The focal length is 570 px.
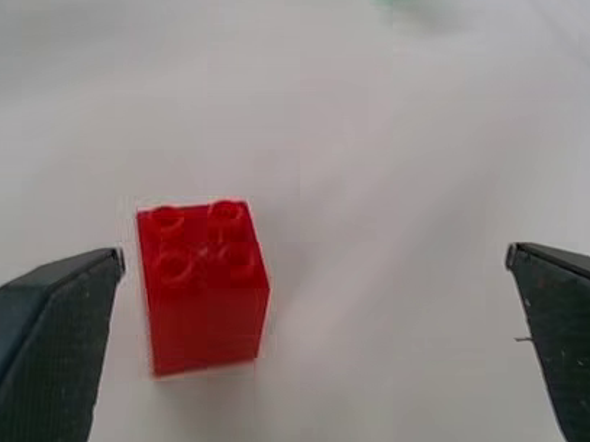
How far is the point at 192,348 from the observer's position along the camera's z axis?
6.33 inches

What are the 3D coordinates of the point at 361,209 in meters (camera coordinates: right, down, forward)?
(0.025, -0.005, 0.219)

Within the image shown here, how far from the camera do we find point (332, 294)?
19.1 cm

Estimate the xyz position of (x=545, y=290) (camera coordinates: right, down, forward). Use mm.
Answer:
(40, 11, 92)

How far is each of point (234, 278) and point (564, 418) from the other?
3.35 inches

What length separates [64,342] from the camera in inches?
2.98

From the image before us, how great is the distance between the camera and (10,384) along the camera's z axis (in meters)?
0.06

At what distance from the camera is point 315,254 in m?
0.20

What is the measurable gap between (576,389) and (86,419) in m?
0.07

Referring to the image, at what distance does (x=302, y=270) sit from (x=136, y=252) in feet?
0.18

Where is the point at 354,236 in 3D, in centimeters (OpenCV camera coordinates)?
(2.1, 0.6, 20.9)

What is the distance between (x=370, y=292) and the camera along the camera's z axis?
192 mm

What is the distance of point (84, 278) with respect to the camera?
83 millimetres

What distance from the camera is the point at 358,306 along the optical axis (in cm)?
18.8

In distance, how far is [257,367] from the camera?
0.17 m

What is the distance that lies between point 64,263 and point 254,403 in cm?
9.2

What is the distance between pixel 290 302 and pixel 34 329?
4.89 inches
